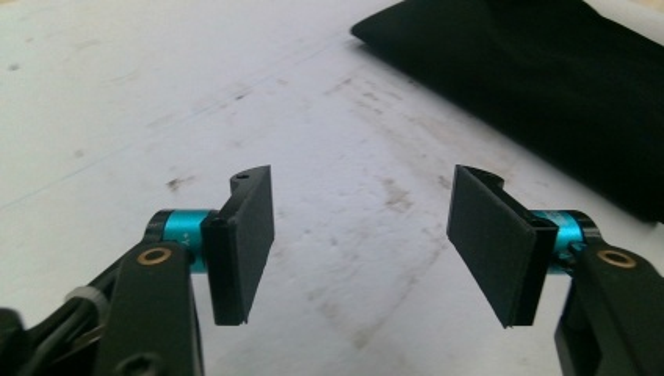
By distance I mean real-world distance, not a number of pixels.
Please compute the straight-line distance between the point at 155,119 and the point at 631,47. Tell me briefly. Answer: About 0.355 m apart.
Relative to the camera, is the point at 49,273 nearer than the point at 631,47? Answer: Yes
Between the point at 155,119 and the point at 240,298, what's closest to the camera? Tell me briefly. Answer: It looks like the point at 240,298 is nearer.
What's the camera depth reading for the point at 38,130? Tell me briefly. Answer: 0.191 m, roughly.
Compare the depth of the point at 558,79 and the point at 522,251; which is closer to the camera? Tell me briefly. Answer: It's the point at 522,251.
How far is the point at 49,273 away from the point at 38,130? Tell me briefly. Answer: 0.096 m or so.
